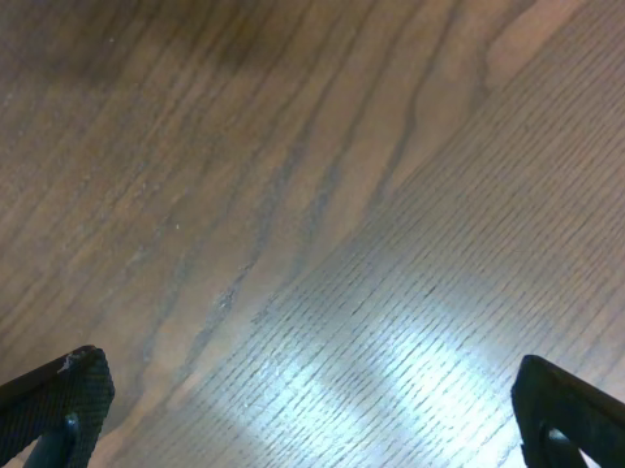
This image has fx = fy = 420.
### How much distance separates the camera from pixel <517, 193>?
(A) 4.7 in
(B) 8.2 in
B

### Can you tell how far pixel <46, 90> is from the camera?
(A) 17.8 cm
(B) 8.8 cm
A

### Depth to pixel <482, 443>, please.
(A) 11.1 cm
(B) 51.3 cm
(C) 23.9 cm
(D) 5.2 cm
C

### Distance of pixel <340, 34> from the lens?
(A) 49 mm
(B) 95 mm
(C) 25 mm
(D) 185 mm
D

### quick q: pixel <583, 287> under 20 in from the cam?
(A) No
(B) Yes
B

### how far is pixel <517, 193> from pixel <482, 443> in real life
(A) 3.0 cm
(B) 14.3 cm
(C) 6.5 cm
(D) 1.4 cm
B

